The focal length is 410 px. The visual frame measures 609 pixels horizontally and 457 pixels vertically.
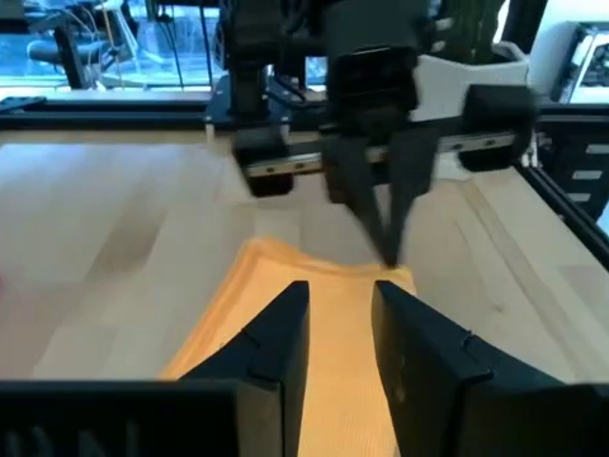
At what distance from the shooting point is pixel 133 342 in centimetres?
29.8

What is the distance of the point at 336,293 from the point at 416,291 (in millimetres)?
68

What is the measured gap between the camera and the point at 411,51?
0.220m

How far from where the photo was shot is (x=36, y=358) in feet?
0.930

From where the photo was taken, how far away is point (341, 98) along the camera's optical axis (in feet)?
0.828

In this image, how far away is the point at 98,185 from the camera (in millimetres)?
470

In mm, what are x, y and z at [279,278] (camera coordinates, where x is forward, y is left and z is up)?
(354, 22, -43)

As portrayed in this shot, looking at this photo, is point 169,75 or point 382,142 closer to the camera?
point 382,142

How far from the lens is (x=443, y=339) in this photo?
7.3 centimetres

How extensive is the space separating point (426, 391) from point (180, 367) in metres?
0.245

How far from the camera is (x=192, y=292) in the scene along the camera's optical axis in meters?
0.340

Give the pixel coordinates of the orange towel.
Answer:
(311, 368)

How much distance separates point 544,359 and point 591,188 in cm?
48.7

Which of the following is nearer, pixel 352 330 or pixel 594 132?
pixel 352 330

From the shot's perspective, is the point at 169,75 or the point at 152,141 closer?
the point at 152,141

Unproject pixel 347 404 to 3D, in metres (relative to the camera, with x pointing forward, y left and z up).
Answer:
(0.262, -0.027, -0.113)

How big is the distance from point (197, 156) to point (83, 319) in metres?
0.277

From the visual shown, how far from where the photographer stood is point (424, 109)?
455 millimetres
